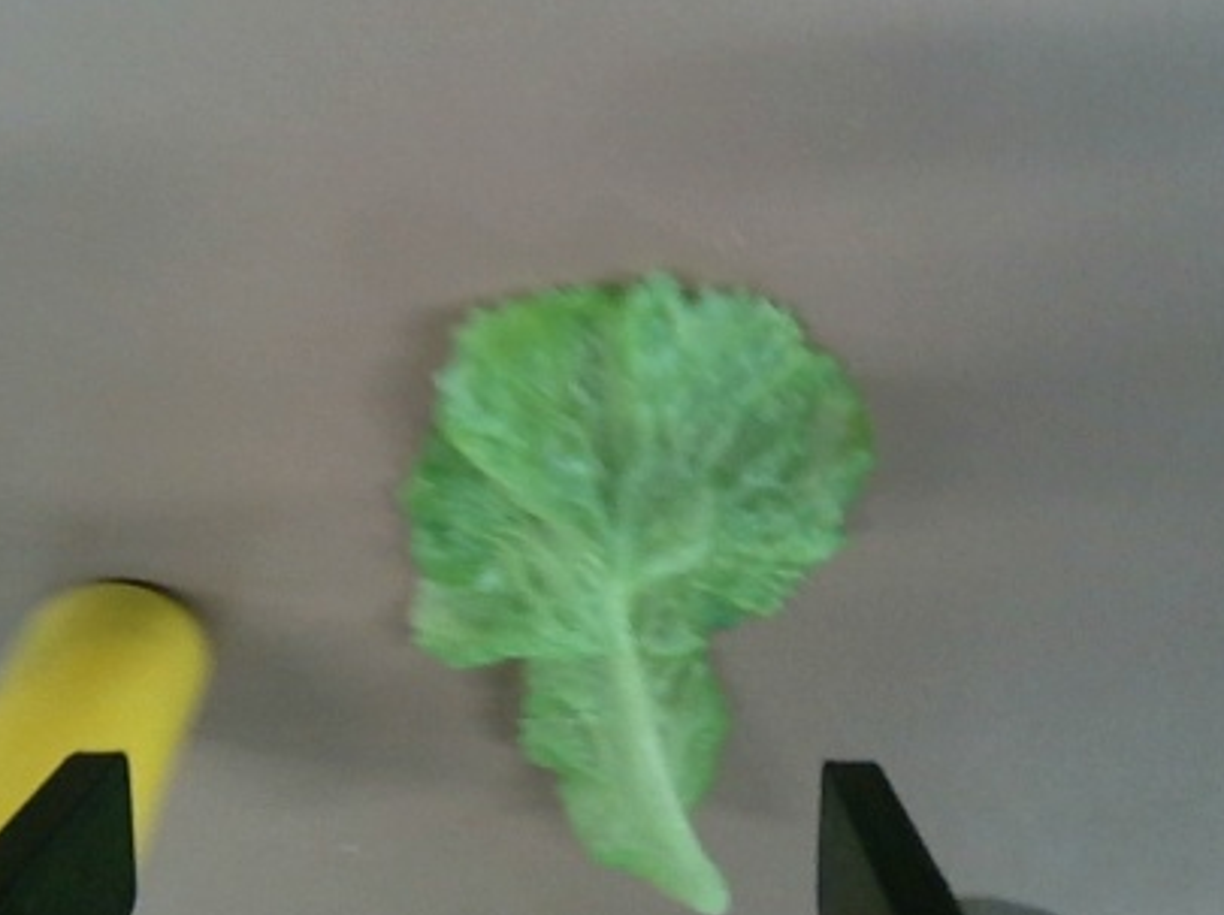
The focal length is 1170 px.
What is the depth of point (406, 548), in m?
0.31
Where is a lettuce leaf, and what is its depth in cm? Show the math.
Position in the image: (648, 460)
Edges: (404, 498), (766, 615)
Span in pixels = sqrt((766 - 404)^2 + (615 - 498)^2) = 380 px
Actual span: about 10.0 cm
Depth = focal length * actual span / span in pixels = 1170 * 10.0 / 380 = 30.8 cm
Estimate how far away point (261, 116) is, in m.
0.27
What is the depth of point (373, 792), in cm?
33.8
